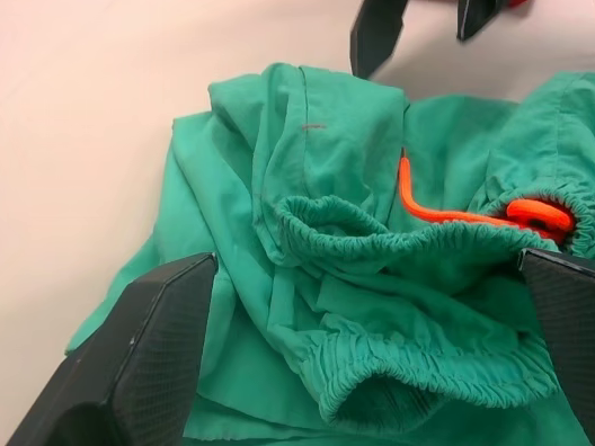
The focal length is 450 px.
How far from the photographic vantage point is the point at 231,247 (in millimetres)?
169

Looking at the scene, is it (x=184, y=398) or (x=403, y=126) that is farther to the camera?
(x=403, y=126)

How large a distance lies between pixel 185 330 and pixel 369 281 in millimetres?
71

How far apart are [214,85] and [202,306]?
15.2cm

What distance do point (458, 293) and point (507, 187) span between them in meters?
0.05

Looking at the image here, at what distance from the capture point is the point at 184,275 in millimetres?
82

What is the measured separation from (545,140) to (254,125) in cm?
12.1

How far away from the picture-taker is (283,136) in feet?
0.56

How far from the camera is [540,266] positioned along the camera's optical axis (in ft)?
0.29

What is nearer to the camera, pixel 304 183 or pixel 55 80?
pixel 304 183

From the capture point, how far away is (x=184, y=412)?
79mm

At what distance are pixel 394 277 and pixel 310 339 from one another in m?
0.03

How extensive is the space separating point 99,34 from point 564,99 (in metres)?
0.33

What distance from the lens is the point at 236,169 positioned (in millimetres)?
201

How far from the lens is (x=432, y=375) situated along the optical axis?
0.359 ft

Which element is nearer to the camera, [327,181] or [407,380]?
[407,380]

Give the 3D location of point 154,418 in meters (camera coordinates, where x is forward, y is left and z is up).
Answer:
(0.066, 0.021, -0.029)

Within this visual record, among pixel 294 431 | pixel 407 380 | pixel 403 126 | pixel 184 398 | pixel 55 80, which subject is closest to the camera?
pixel 184 398

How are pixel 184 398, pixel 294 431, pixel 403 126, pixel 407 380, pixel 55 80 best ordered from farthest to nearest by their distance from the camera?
pixel 55 80 > pixel 403 126 > pixel 294 431 > pixel 407 380 > pixel 184 398

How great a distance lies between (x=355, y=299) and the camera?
0.14 metres

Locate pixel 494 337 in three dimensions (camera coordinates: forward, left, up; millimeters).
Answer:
(122, -56, -33)

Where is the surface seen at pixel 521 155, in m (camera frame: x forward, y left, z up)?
(0.171, -0.088, 0.027)

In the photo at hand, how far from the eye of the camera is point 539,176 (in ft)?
0.52
